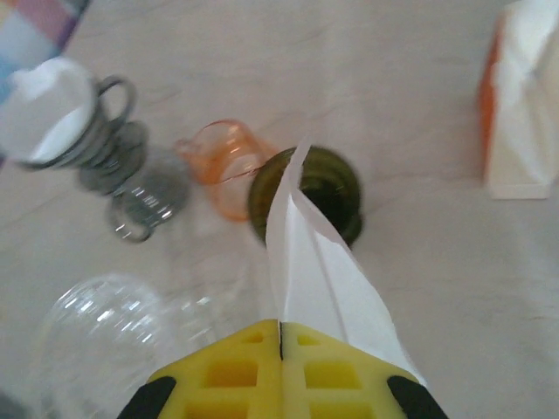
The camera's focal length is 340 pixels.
Input: need distance pixel <455, 58> to the coffee pack at <519, 113>
In centimeters, please. Digits only.
Output: 15.7
Input: need distance pixel <356, 131> to pixel <364, 239>
In centimeters, please. Digits only.
Output: 13.3
Input: need distance pixel <452, 342> to pixel <229, 307>
In centimeters, please. Digits only.
Output: 22.2
Input: need distance pixel <195, 382> to pixel <86, 193>
In centimeters, please. Digits only.
Output: 52.9
Input: Compute the depth of the coffee pack at <519, 113> in camera coordinates. In centimeters, please. Digits only.
Output: 27.6
Input: which one is more distant pixel <86, 193> or pixel <195, 382>
Output: pixel <86, 193>
Input: What distance separates pixel <452, 342> from the camera, in centimeters? Digits only.
Output: 30.2
